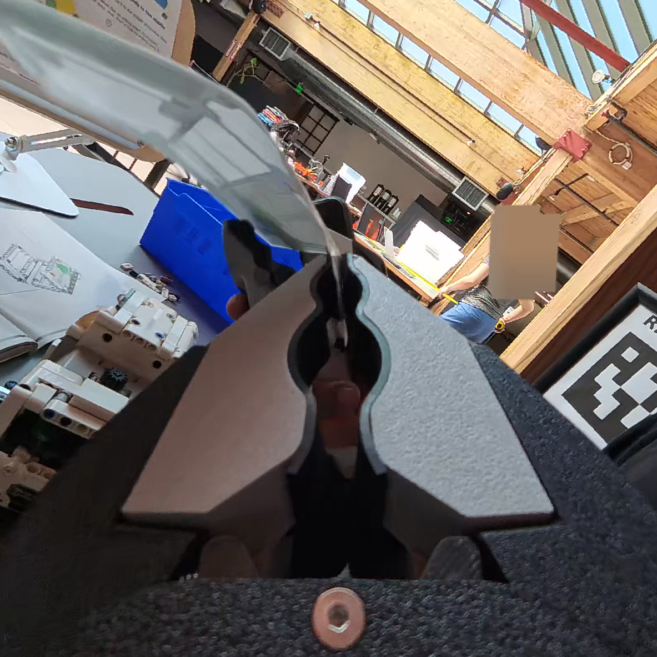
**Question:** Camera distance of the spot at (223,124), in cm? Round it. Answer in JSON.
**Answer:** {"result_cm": 10}

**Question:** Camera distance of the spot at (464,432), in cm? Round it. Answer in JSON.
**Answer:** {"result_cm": 8}

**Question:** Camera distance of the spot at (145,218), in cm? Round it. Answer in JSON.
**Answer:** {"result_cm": 73}

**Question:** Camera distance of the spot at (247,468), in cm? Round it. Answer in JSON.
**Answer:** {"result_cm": 7}

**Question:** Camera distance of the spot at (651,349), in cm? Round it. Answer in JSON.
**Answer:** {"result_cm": 67}

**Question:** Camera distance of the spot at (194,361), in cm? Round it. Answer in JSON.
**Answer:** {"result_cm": 9}

